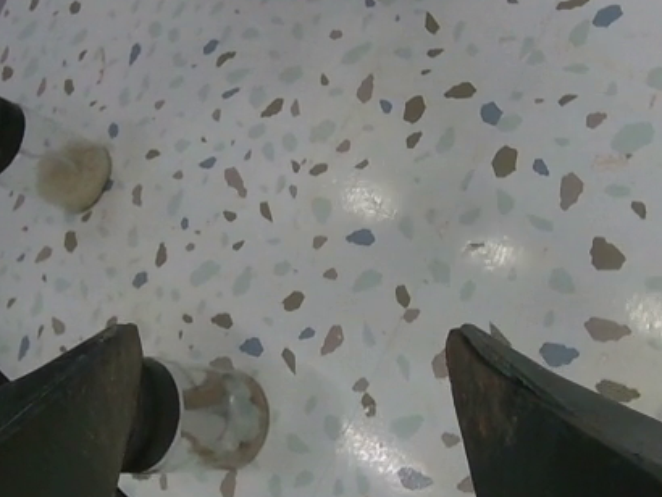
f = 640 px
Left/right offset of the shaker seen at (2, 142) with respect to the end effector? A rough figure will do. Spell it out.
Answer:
twenty-one centimetres left
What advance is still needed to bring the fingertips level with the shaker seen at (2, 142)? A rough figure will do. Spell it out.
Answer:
twenty-seven centimetres
